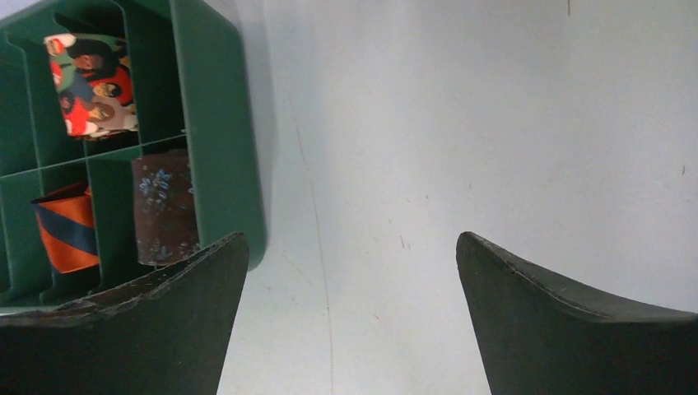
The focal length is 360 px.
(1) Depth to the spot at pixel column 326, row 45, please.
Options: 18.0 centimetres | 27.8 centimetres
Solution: 27.8 centimetres
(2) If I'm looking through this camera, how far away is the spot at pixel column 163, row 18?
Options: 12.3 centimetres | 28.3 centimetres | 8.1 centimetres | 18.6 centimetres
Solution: 28.3 centimetres
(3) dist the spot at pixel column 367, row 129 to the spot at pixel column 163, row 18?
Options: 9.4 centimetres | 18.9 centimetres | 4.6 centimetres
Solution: 18.9 centimetres
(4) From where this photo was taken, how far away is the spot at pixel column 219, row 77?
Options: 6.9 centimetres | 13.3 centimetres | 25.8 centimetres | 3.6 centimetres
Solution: 25.8 centimetres
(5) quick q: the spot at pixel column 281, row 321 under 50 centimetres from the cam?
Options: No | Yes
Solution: Yes
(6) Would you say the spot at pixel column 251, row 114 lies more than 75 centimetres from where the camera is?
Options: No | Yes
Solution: No
